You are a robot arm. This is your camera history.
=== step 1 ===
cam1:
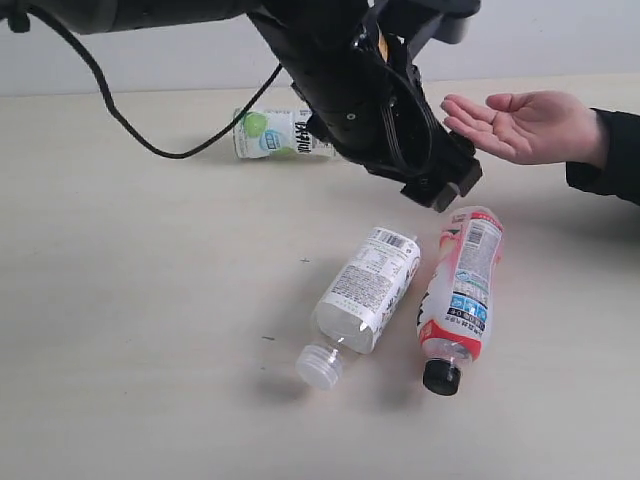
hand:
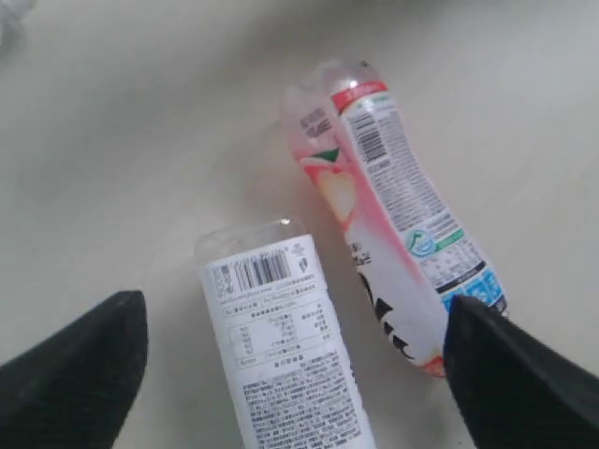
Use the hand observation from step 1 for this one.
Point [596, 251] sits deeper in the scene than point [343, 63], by 4.4 centimetres.
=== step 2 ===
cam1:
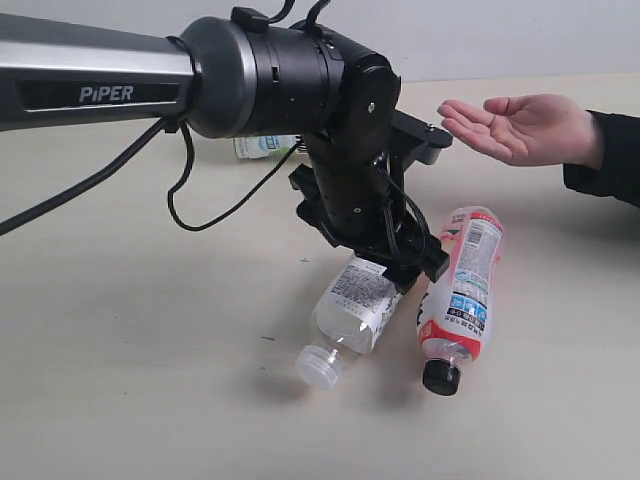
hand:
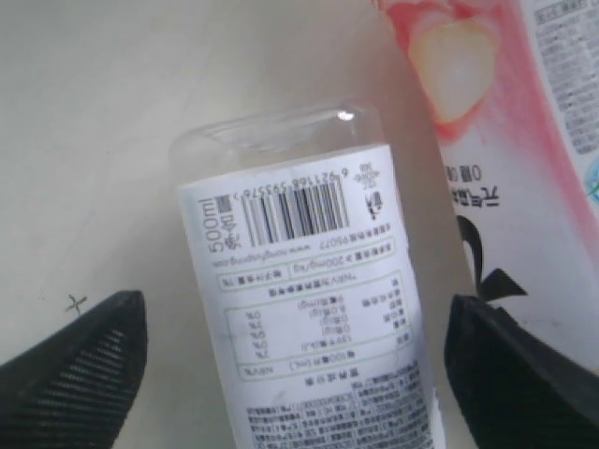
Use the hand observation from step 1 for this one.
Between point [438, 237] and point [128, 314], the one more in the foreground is point [128, 314].
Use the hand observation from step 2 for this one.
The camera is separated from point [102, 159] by 17.4 centimetres.
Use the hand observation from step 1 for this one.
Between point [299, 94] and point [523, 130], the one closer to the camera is point [299, 94].
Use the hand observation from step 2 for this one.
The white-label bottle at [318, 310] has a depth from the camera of 11.6 centimetres.
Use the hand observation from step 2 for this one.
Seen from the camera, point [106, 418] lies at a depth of 9.8 centimetres.
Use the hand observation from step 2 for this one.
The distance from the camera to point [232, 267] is 11.7 centimetres.
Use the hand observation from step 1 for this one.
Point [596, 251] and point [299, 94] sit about 21.1 centimetres from each other.
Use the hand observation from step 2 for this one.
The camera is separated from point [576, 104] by 11.2 centimetres.
